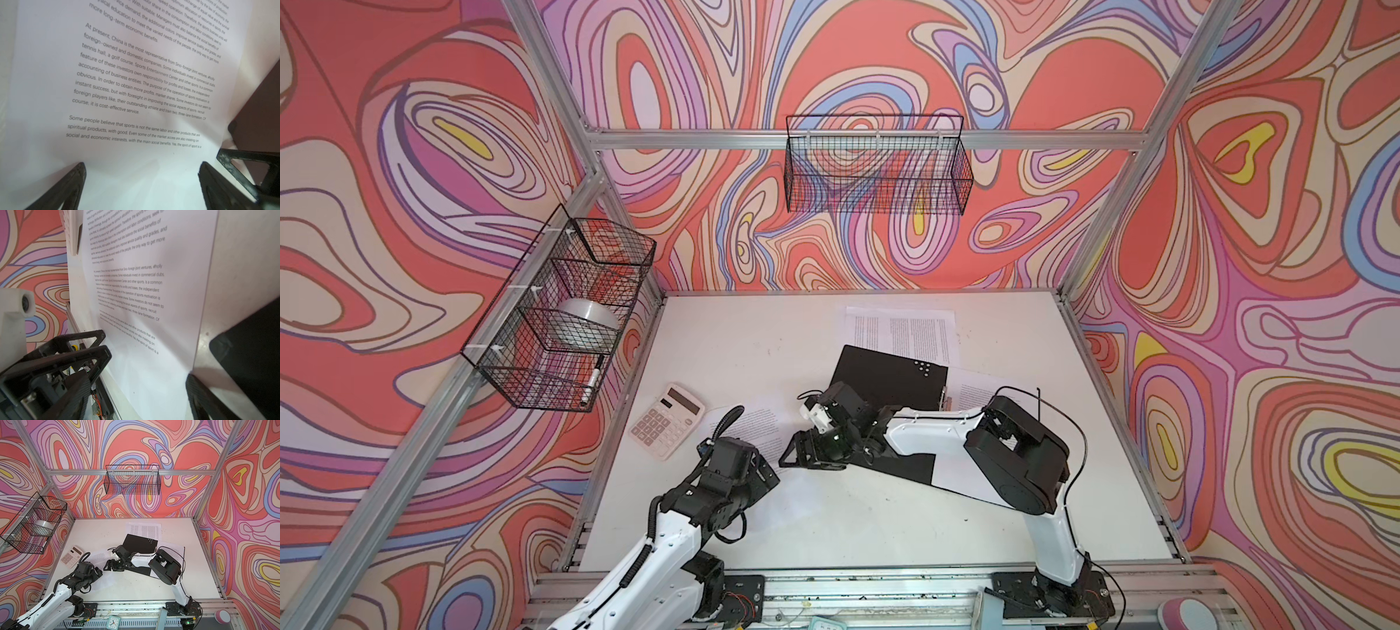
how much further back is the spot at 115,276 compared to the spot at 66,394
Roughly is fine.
My estimate is 3 in.
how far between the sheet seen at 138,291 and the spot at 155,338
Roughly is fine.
They're about 2 in apart.
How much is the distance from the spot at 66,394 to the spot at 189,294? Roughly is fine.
Around 4 in.
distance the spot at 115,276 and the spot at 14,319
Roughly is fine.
Just about 5 in.
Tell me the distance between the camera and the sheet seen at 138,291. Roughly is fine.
The sheet seen at 138,291 sits about 5 in away.
